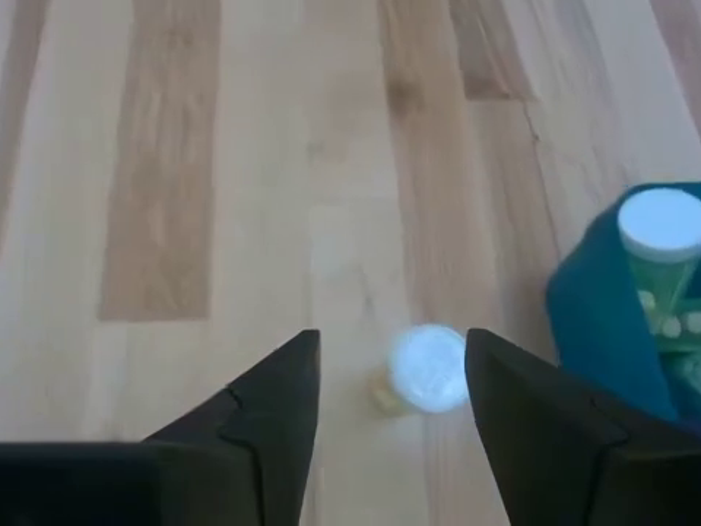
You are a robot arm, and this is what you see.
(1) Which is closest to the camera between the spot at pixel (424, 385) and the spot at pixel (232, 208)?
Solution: Out of the spot at pixel (424, 385) and the spot at pixel (232, 208), closest to the camera is the spot at pixel (424, 385).
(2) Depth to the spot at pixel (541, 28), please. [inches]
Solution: Judging by eye, the spot at pixel (541, 28) is 11.1 in from the camera.
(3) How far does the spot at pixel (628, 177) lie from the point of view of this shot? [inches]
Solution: The distance between the lens and the spot at pixel (628, 177) is 9.9 in.
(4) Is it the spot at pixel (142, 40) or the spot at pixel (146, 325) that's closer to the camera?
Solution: Of the two, the spot at pixel (142, 40) and the spot at pixel (146, 325), the one nearest the camera is the spot at pixel (146, 325).
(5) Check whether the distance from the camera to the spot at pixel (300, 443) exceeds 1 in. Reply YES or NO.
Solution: YES.
